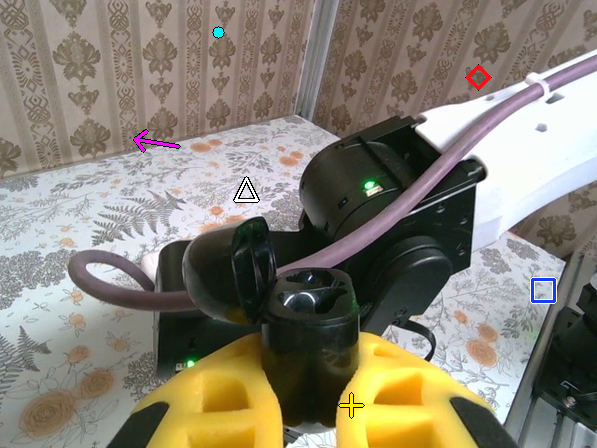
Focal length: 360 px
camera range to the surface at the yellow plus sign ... 0.060 m
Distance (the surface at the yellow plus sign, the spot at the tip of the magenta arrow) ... 0.760 m
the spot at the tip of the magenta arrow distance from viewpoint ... 0.712 m
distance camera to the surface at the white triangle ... 0.656 m
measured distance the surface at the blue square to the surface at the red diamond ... 0.427 m
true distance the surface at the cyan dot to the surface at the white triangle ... 0.335 m
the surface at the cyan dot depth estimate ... 0.723 m
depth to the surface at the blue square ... 0.596 m
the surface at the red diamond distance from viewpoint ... 0.723 m
